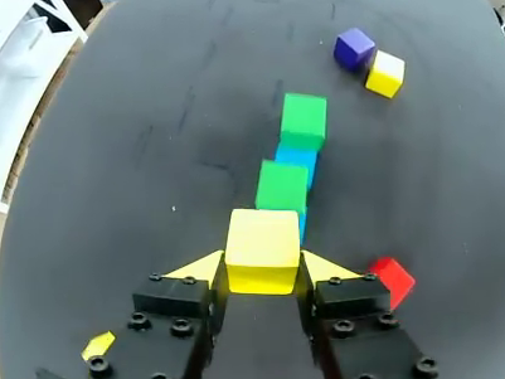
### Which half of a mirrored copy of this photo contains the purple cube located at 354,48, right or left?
left

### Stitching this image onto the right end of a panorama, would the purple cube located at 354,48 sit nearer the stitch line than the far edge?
no

